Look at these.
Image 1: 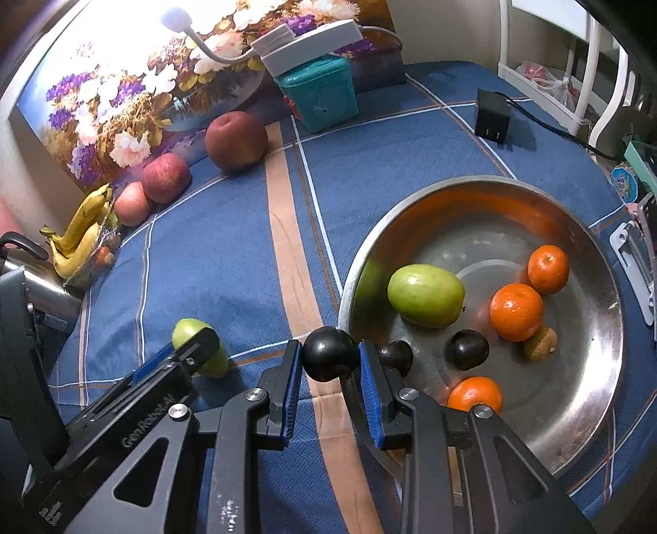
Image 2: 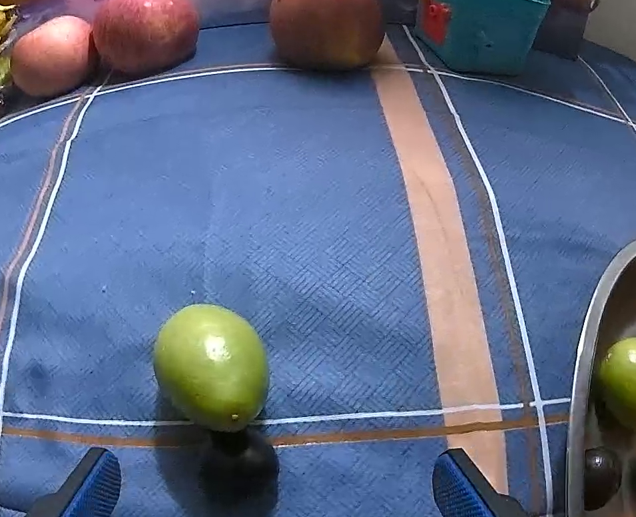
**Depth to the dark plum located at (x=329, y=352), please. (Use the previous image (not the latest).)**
Close to 10.9 centimeters.

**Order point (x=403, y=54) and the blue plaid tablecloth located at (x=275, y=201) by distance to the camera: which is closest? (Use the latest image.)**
The nearer one is the blue plaid tablecloth located at (x=275, y=201).

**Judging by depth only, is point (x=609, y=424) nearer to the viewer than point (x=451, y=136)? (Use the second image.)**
yes

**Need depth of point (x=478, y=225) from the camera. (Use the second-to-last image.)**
Maybe 17.3 centimeters.

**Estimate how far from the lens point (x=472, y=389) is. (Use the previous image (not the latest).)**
11.9 centimeters.

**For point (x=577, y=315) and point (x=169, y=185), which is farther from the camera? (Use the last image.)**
Point (x=169, y=185) is the more distant one.

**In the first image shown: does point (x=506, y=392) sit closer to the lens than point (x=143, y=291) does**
yes

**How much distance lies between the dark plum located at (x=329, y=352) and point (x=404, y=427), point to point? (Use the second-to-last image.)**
roughly 5.0 centimeters

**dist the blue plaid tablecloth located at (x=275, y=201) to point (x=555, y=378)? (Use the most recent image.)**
Looks like 14.9 centimeters.

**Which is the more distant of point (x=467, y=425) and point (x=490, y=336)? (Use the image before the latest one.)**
Point (x=490, y=336), I'd say.

